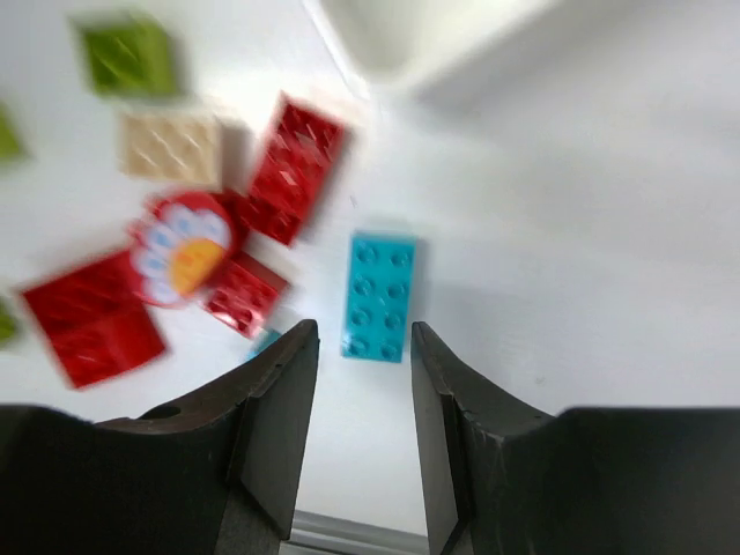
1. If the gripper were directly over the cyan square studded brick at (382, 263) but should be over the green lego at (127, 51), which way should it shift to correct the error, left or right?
left
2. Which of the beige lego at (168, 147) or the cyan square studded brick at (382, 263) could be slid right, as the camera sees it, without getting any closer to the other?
the cyan square studded brick
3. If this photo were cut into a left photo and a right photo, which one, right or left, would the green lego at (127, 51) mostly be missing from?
right
